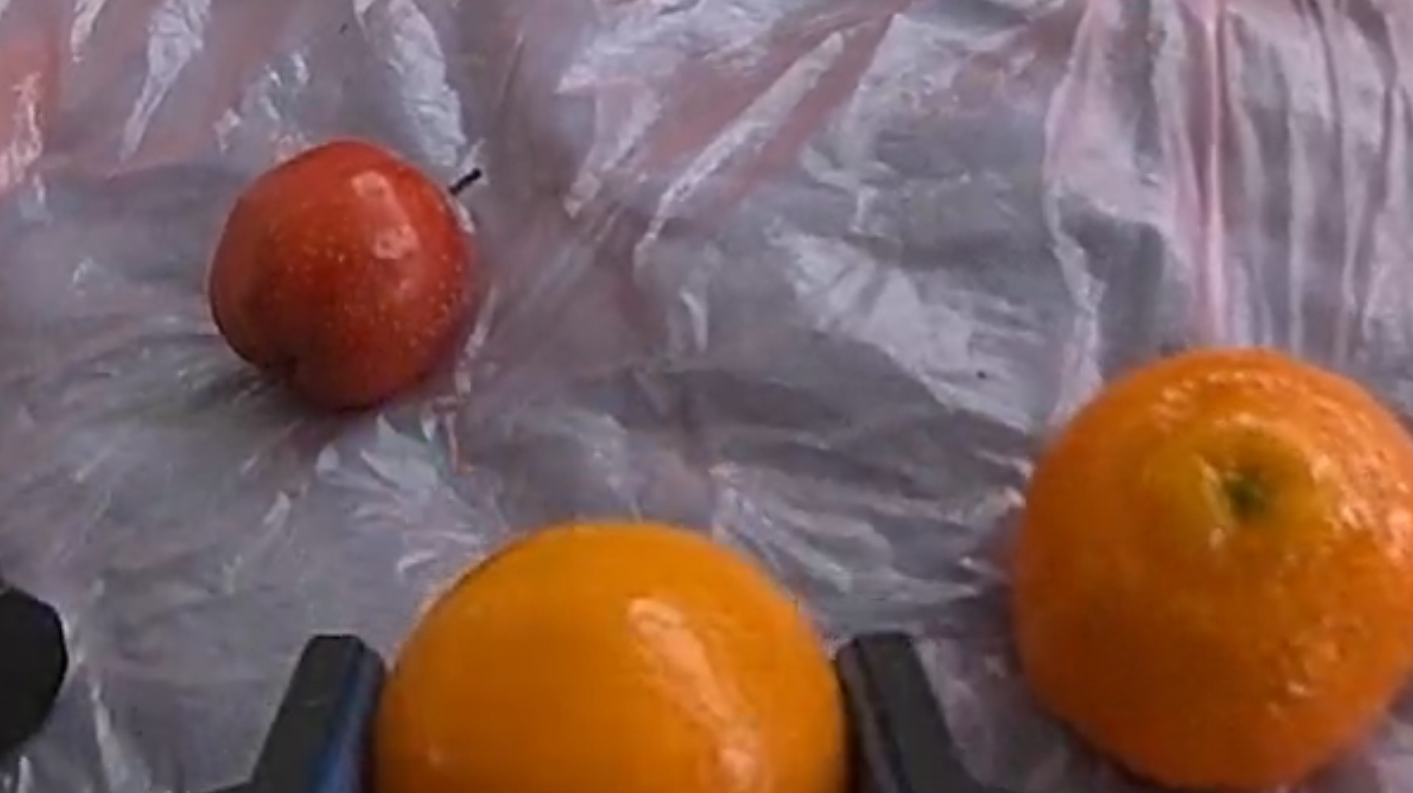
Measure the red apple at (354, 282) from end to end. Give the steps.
True size ~ 3.5 cm
Endpoints: (238, 199), (454, 354)
Size in the image = sqrt((454 - 238)**2 + (354 - 199)**2) = 266 px
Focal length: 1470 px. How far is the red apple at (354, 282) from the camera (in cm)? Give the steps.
Distance = focal length * true size / size in the image = 1470 * 3.5 / 266 = 19.3 cm
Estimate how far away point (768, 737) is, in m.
0.099
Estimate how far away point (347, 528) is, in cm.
17.0
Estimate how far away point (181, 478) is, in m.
0.180
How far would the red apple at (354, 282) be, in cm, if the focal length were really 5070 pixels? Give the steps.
Distance = focal length * true size / size in the image = 5070 * 3.5 / 266 = 66.7 cm
